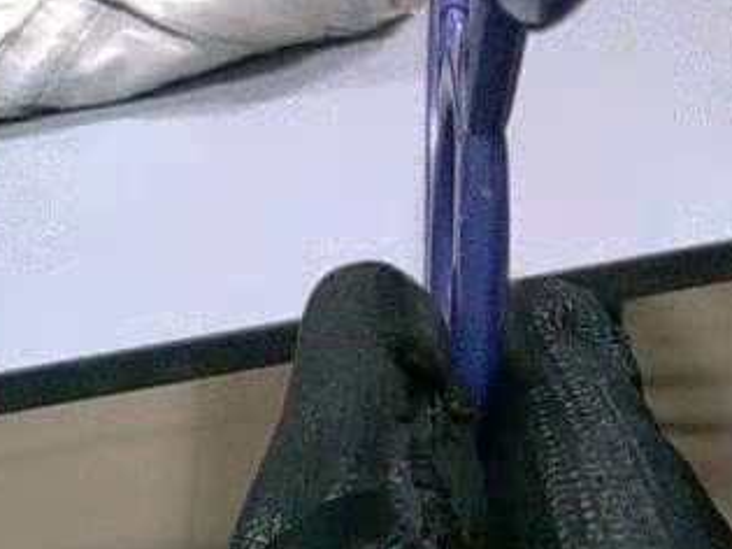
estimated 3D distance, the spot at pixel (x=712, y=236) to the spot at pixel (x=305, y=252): 12.9 cm
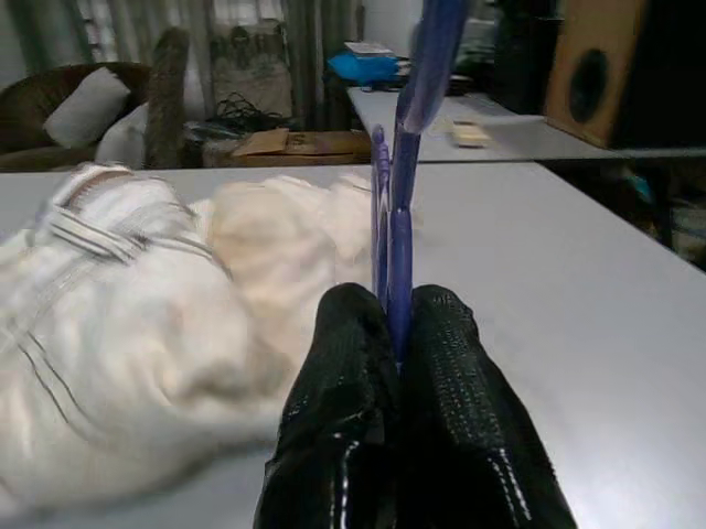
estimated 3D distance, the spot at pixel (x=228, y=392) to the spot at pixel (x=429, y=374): 13.4 cm
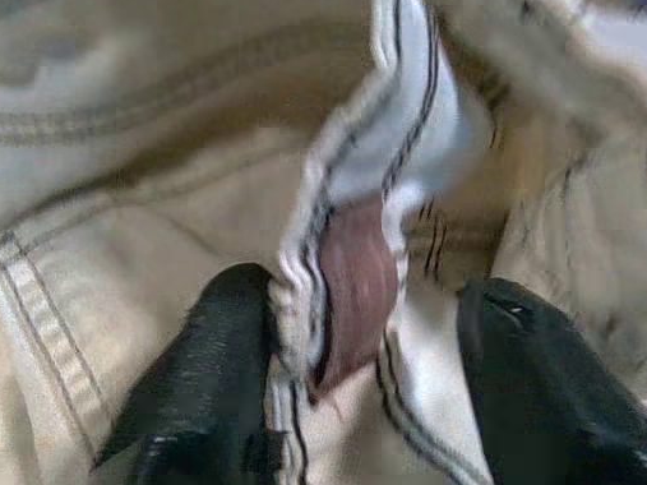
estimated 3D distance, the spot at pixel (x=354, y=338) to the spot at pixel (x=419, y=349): 3.2 cm
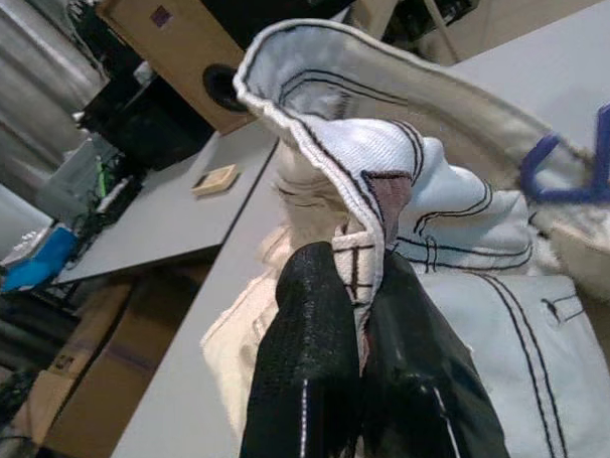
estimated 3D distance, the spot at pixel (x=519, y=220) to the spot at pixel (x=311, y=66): 9.2 cm
